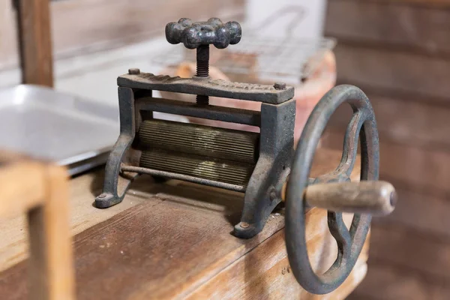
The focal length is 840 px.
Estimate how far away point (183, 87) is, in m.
0.964
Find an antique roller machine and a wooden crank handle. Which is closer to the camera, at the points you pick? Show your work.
Antique roller machine: at (250, 151), depth ≈ 95.7 cm
Wooden crank handle: at (352, 197), depth ≈ 80.8 cm
Compare the depths: 80.8 < 95.7
Closer to the camera: wooden crank handle
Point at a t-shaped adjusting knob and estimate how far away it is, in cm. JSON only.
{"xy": [203, 40], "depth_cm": 94.1}
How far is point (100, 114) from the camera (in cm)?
127.2
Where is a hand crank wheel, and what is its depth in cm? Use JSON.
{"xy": [341, 174], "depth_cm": 91.2}
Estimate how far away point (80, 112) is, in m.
1.271
